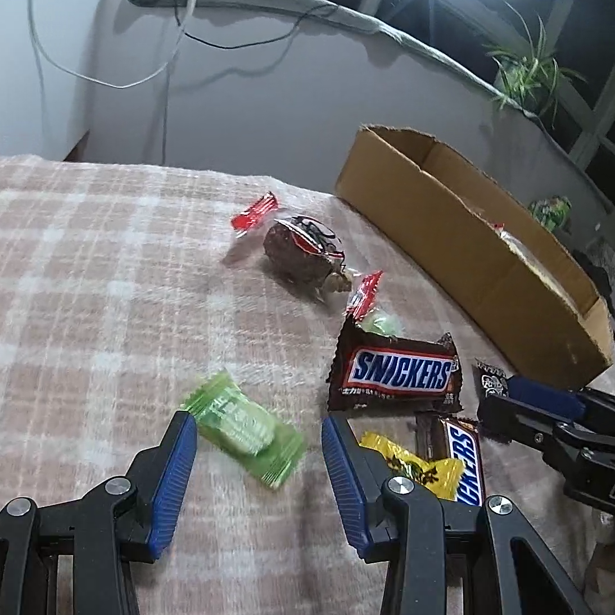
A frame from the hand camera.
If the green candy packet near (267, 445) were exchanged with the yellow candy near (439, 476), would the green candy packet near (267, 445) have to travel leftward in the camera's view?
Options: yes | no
no

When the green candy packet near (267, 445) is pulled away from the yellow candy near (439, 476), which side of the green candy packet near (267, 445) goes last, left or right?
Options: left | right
right

